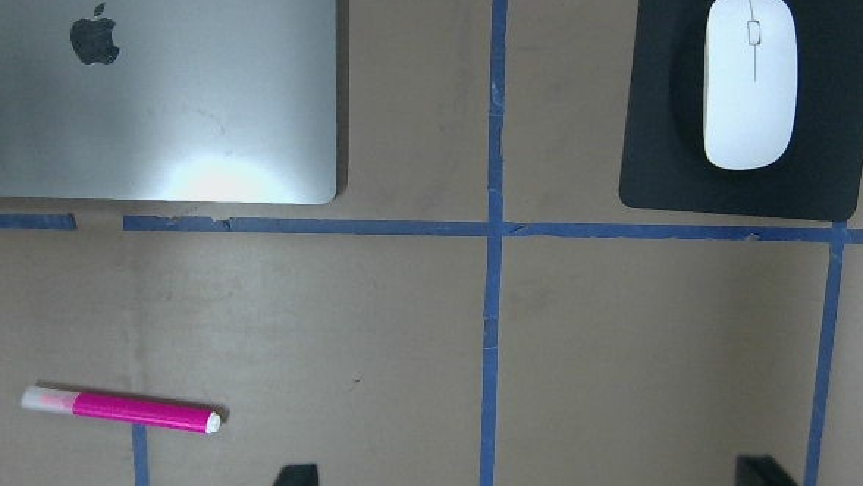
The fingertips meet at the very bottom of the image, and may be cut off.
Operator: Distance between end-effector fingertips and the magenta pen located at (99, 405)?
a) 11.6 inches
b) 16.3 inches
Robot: b)
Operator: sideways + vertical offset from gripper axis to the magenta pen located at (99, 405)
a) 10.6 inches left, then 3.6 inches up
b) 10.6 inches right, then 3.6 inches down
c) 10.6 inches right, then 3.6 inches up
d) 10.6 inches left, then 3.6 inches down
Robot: d)
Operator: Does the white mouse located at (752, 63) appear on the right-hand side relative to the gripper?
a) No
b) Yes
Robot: b)
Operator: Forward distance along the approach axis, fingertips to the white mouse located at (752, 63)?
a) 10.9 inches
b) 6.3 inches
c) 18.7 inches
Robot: a)
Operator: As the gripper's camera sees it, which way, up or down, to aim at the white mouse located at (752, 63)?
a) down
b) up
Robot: b)
